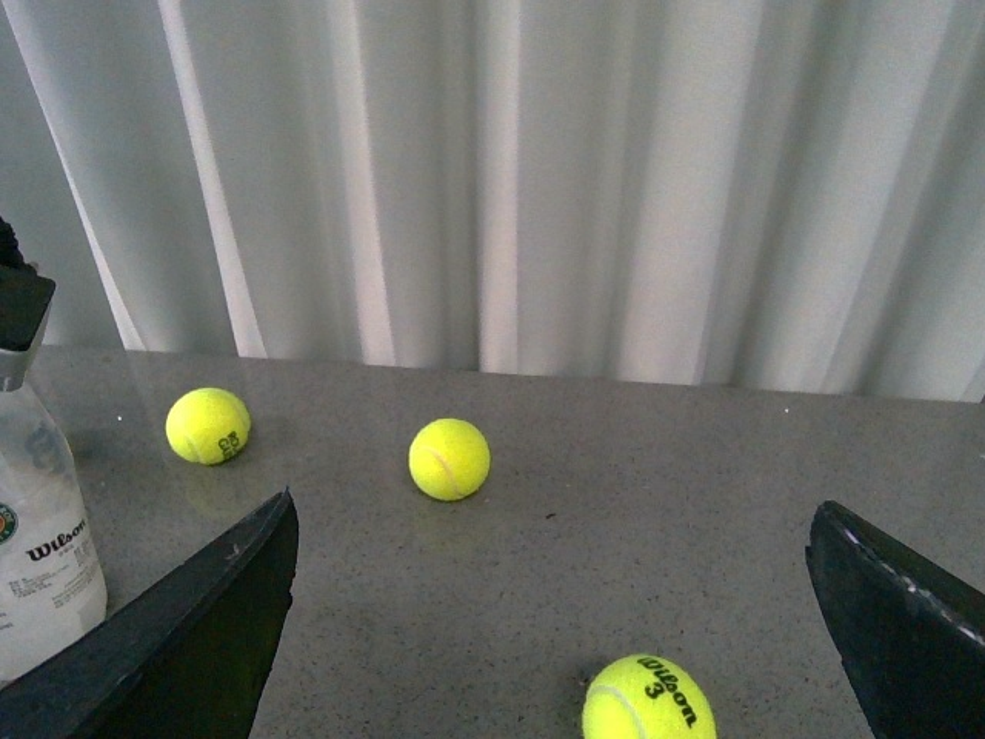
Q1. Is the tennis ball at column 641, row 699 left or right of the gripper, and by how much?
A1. right by 65 mm

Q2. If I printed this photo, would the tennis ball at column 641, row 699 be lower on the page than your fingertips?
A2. yes

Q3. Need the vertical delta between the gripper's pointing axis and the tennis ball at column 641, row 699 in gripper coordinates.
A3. down by 220 mm

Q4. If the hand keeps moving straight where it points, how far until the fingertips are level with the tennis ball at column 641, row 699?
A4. around 105 mm

